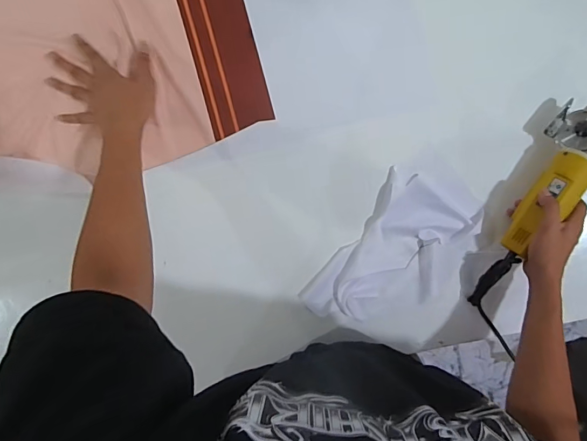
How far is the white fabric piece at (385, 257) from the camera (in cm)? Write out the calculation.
Opposite edges: (457, 179), (350, 329)
True span ≈ 29.5 cm
Span in the image = √((457 − 350)² + (329 − 179)²) = 184 px
Focal length ≈ 400 px
Depth = focal length × true span / span in the image = 400 × 29.5 / 184 = 64.1 cm
